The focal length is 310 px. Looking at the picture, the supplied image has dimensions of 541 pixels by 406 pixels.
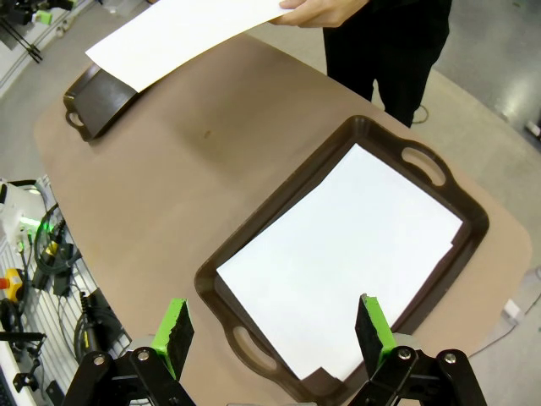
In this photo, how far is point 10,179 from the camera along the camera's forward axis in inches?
82.03

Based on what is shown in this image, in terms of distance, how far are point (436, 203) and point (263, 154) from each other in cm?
30.4

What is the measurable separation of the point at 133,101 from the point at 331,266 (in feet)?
1.876

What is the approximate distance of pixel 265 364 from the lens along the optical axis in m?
0.415

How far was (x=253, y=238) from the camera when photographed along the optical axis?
1.583ft

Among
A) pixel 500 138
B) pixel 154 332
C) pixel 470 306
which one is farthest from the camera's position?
pixel 500 138

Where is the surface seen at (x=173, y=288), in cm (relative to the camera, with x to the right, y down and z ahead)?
(-16.5, 12.5, 48.9)

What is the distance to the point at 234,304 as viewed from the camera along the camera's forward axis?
1.501 ft

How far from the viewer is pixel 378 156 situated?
0.481 meters

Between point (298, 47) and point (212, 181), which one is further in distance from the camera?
point (298, 47)

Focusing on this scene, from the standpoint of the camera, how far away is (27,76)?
104.95 inches

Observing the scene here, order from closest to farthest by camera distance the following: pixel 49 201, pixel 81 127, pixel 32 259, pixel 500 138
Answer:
pixel 81 127
pixel 32 259
pixel 49 201
pixel 500 138

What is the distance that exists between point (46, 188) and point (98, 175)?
0.395 m

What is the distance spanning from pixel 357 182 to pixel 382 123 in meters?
0.123

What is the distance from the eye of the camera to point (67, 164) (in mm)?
641

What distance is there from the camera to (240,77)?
1.956 feet

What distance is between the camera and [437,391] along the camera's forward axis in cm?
7.8

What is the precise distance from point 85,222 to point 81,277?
0.221 m

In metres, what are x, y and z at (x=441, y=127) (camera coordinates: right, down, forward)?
(0.873, -0.445, 1.360)

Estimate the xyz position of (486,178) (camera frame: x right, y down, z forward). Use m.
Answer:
(1.055, -0.177, 1.234)

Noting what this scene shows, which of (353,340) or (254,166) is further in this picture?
(254,166)

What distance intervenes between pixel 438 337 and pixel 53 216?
1004 millimetres

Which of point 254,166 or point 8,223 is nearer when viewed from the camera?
point 254,166
